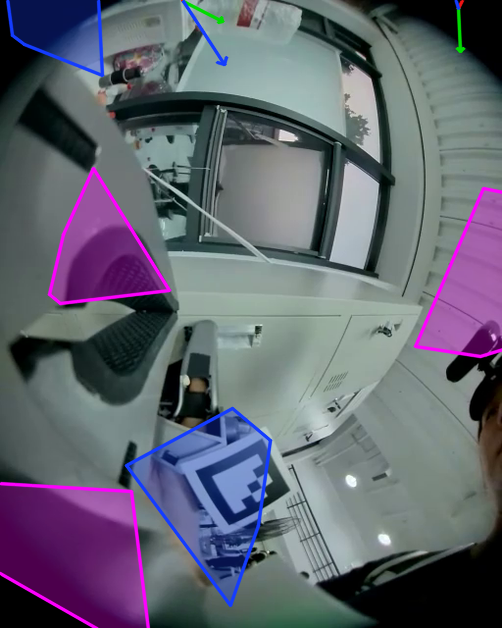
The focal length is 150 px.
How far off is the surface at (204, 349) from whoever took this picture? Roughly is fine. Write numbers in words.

One hundred thirty-one millimetres

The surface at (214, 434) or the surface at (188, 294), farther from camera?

The surface at (188, 294)

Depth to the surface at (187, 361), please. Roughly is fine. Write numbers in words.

One hundred eighteen millimetres

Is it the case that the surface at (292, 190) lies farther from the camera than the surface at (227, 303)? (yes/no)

Yes

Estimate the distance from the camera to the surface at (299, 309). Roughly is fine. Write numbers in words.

Two hundred nine millimetres

